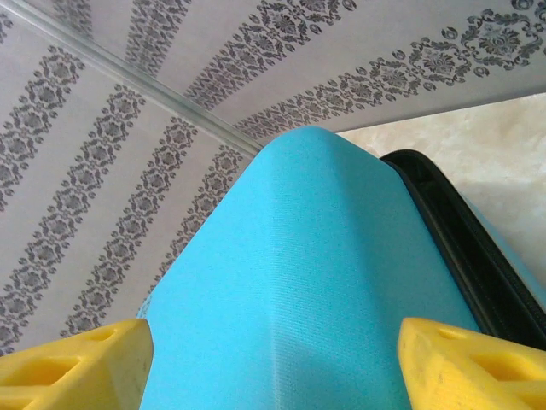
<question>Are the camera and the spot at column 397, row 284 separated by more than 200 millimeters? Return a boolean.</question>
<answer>false</answer>
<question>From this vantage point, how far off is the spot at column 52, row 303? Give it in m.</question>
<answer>roughly 0.718 meters</answer>
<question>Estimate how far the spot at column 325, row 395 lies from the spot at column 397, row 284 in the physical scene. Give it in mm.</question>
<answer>roughly 52 millimeters</answer>
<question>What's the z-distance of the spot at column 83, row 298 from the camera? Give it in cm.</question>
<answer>roughly 74.3 centimeters</answer>
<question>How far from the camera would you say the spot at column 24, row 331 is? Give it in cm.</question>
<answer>roughly 69.8 centimeters</answer>
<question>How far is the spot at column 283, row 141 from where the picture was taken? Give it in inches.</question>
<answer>roughly 7.8 inches</answer>
